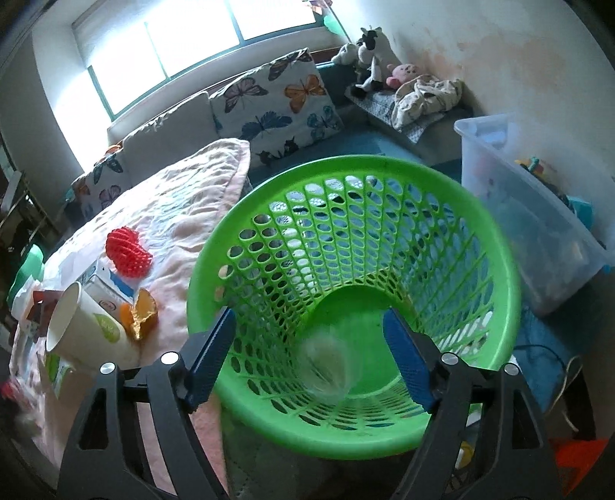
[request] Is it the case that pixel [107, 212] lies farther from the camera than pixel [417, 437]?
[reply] Yep
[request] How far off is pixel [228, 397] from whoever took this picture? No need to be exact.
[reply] About 12 centimetres
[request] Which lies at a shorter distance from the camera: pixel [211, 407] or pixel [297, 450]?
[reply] Pixel [297, 450]
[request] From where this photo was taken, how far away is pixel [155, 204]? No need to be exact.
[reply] About 36 centimetres
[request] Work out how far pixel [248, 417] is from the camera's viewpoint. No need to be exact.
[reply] About 11 centimetres
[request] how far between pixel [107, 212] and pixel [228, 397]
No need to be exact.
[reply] About 64 centimetres
